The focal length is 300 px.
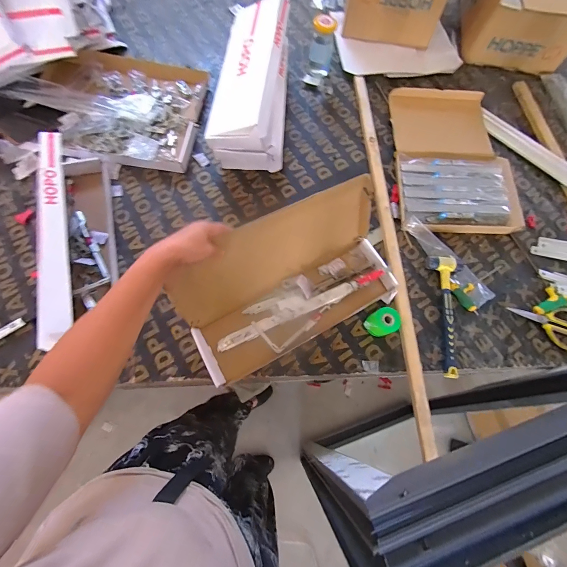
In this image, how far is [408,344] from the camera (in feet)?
2.036

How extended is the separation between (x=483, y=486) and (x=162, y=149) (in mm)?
843

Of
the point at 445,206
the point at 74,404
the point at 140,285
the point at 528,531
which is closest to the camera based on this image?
the point at 528,531

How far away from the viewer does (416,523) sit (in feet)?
0.797

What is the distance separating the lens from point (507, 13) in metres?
0.781

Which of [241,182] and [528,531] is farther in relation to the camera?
[241,182]

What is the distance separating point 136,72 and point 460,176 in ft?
2.946

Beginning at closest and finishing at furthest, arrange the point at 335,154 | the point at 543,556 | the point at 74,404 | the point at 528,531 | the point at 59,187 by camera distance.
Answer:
the point at 528,531
the point at 74,404
the point at 59,187
the point at 335,154
the point at 543,556

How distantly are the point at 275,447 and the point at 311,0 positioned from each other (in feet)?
5.643

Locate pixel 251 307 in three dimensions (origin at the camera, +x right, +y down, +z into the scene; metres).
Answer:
(-0.067, 0.050, 0.631)

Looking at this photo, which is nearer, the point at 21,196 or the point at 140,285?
the point at 140,285

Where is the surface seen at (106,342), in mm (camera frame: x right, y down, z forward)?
(-211, 70, 358)

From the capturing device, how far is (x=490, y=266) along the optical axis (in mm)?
707

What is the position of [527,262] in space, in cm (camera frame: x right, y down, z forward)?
(56.1, -4.9, 69.1)

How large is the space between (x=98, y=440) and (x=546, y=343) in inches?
63.15

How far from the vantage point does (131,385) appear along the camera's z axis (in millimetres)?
588

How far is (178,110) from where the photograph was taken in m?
0.809

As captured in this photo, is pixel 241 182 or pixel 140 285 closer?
pixel 140 285

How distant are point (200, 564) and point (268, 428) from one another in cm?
124.4

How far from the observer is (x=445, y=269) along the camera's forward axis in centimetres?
66.6

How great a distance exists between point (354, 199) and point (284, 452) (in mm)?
1204

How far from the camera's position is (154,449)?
1.642 feet

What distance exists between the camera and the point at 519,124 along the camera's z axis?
33.30 inches
